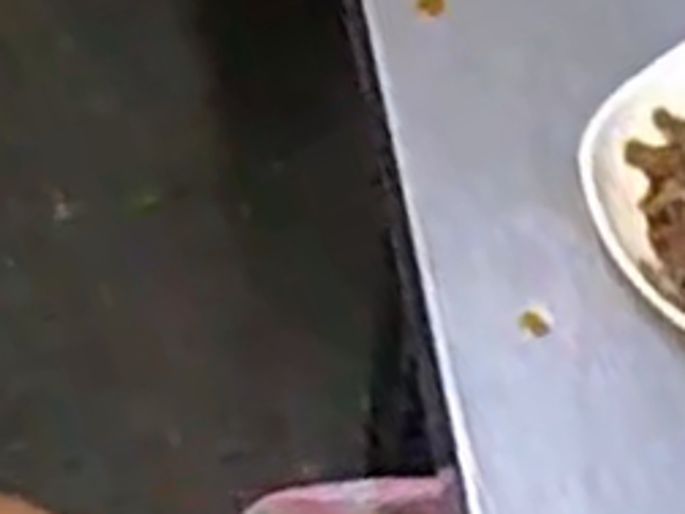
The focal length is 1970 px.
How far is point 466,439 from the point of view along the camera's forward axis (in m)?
0.570

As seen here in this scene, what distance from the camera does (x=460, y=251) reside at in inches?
22.60

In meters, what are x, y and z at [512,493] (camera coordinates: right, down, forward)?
(0.047, 0.066, 0.559)

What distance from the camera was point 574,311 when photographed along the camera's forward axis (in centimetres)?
56.8

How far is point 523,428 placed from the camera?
1.846ft

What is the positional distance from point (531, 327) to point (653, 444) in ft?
0.158

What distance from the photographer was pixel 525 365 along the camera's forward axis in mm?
568

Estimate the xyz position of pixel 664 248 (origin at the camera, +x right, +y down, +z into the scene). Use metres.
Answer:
(0.091, -0.002, 0.563)

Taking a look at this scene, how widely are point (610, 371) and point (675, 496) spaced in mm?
39

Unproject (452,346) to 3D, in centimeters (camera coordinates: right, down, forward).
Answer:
(3.2, 2.6, 57.5)

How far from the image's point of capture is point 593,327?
22.24 inches

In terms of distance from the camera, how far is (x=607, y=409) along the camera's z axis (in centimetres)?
55.7

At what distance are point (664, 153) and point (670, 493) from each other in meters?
0.102

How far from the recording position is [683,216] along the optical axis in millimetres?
565

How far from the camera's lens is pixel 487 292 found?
0.572 metres
